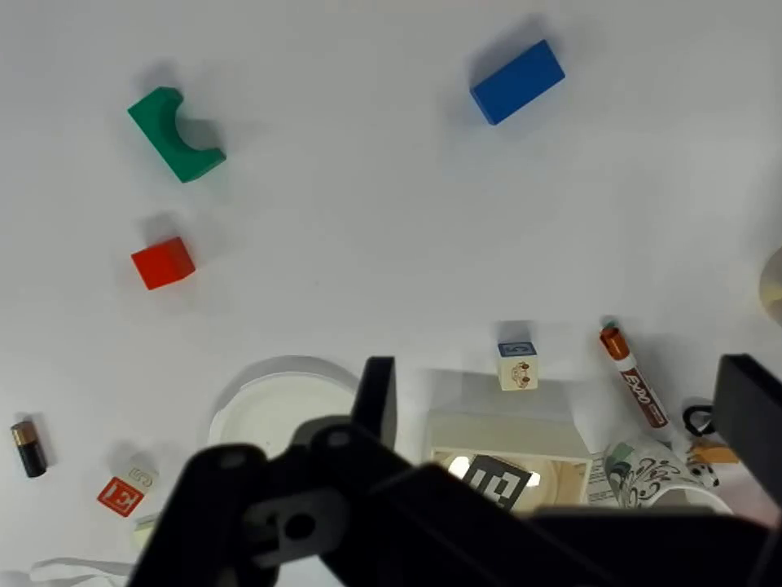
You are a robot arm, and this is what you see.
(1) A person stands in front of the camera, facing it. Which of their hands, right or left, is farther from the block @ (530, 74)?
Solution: Right.
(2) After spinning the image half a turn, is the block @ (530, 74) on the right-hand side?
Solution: No.
